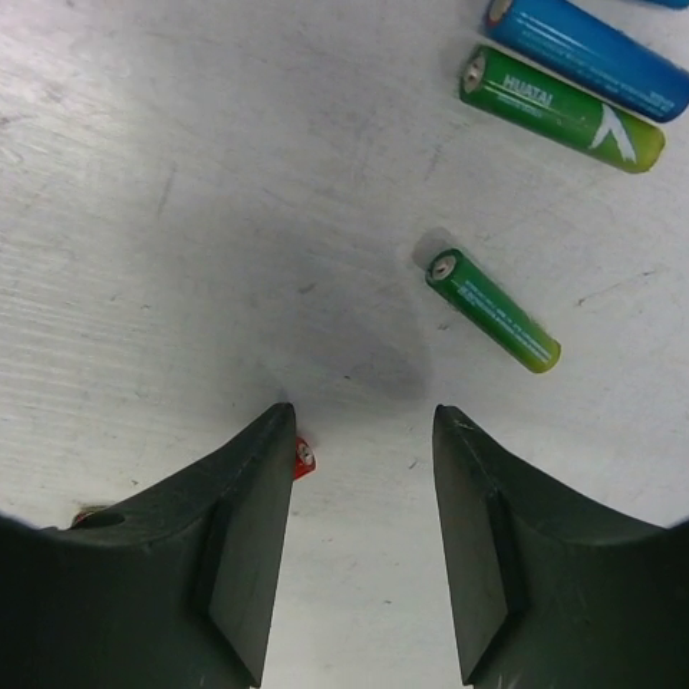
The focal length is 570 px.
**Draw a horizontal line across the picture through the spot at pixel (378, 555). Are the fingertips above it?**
yes

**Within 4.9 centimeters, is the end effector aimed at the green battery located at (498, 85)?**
no

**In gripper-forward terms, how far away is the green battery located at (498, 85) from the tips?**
roughly 1.7 centimeters

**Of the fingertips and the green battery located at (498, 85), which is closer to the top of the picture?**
the green battery located at (498, 85)

